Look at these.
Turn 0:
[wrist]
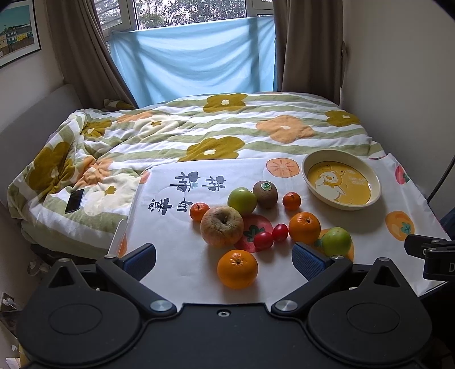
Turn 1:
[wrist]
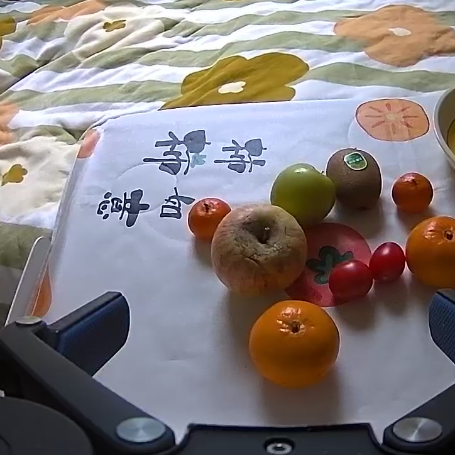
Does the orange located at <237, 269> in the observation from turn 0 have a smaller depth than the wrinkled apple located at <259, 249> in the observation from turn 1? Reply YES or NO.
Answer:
YES
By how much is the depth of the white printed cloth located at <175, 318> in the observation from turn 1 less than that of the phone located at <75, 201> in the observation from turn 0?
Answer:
0.399 m
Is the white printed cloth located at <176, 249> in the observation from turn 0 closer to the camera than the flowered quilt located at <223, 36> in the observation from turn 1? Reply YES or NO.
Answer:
YES
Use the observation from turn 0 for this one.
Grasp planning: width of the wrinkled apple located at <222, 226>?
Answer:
approximately 0.069 m
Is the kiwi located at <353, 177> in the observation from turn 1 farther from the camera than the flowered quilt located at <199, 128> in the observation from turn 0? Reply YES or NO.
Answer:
NO
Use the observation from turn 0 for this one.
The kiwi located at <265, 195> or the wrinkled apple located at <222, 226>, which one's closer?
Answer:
the wrinkled apple
